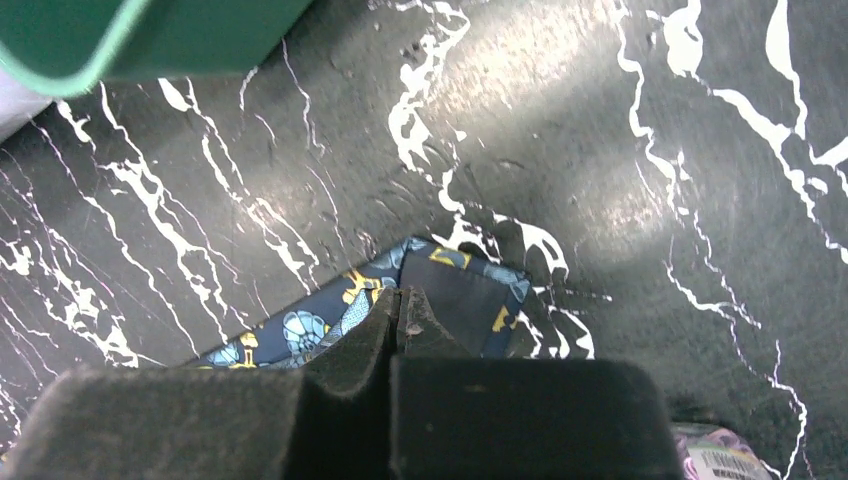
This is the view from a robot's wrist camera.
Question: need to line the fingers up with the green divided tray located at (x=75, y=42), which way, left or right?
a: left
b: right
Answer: a

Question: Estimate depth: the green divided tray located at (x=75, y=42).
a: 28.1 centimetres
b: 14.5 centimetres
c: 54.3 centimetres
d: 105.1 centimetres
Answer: b

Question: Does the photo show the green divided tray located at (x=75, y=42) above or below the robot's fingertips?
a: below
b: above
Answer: b

